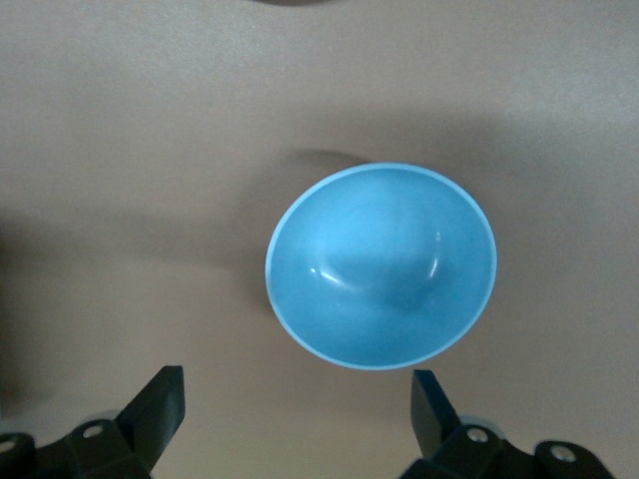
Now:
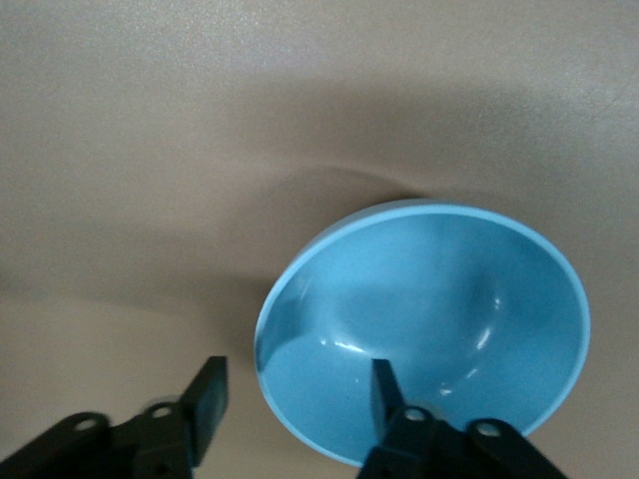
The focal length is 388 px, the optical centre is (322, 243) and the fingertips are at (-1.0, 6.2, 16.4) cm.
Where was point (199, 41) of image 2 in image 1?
[221, 65]
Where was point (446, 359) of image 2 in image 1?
[408, 287]
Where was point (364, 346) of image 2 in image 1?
[349, 283]
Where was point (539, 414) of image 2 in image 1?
[468, 320]
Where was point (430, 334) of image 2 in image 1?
[397, 271]
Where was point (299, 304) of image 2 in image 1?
[297, 252]
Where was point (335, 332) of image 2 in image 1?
[326, 272]
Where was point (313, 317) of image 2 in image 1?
[308, 261]
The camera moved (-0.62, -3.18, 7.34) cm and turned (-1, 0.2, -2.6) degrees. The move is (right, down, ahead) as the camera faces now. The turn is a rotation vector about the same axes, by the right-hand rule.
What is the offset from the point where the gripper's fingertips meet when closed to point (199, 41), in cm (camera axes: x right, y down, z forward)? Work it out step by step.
Same point in image 1: (221, 65)
Lens distortion: small
With the camera's turn undone = (221, 65) rotated by (1, -0.2, 2.6) degrees = (227, 52)
Parallax in x = 227 - 199 = 28 px
Pixels from centre = 227 - 322 = -95 px
Depth = (focal length · move right - pixels from centre · move ahead) / parallax = (388 · (-0.62) - (-95) · 7.34) / 28 = (-240.56 - (-697.3)) / 28 = 456.74 / 28 = 16.3 cm
Right of the camera = (x - centre x) · depth / focal length = (199 - 322) · 16.3 / 388 = -5.2 cm
Down from the camera = (y - centre y) · depth / focal length = (41 - 243) · 16.3 / 388 = -8.5 cm
From the fingertips = (right, down, depth) - fingertips = (-5.2, -8.5, 16.3) - (-1.0, 6.2, 16.4) = (-4.2, -14.7, -0.1) cm
If I closed now, would that point be between the fingertips? no
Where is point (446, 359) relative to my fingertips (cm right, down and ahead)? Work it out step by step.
Same point in image 1: (408, 287)
Lens distortion: small
With the camera's turn undone = (408, 287) rotated by (1, -0.2, 2.6) degrees = (404, 284)
Parallax in y = 284 - 359 = -75 px
Pixels from centre = 284 - 243 = 41 px
Depth = (focal length · move down - pixels from centre · move ahead) / parallax = (388 · (-3.18) - 41 · 7.34) / (-75) = (-1233.84 - 300.94) / (-75) = -1534.78 / (-75) = 20.5 cm
Right of the camera = (x - centre x) · depth / focal length = (446 - 322) · 20.5 / 388 = 6.6 cm
Down from the camera = (y - centre y) · depth / focal length = (359 - 243) · 20.5 / 388 = 6.1 cm
From the fingertips = (right, down, depth) - fingertips = (6.6, 6.1, 20.5) - (-1.0, 6.2, 16.4) = (7.6, -0.1, 4.1) cm
If I closed now, would that point be between the fingertips? no
